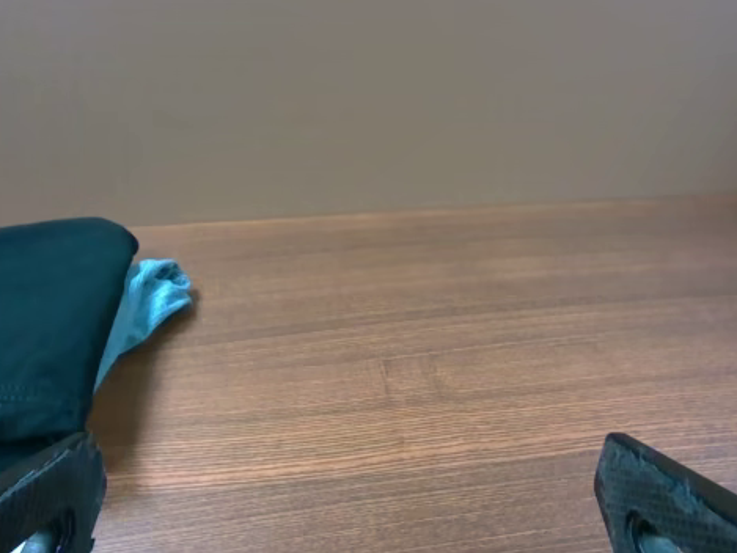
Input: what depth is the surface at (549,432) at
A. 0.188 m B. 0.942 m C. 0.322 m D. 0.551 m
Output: C.
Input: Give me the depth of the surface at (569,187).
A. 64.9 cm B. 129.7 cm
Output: A.
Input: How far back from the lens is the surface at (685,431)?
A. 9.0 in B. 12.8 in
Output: B.
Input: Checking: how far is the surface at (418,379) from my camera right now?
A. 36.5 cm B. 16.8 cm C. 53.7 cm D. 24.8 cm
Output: A.
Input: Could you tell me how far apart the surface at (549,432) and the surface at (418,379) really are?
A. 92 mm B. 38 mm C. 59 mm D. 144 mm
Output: A.
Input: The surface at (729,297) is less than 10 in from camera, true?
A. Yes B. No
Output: B.
